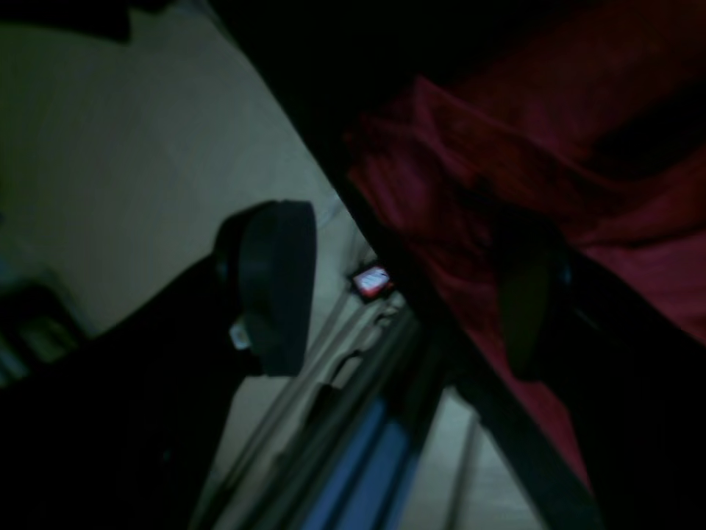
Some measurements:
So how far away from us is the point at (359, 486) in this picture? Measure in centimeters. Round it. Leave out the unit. 23
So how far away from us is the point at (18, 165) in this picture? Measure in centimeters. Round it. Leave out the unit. 155
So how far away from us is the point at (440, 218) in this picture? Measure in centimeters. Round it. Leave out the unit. 15
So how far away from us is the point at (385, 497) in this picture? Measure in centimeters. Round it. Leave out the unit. 24
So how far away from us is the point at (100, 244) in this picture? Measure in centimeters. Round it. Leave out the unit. 153
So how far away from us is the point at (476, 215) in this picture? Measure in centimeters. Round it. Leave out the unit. 15
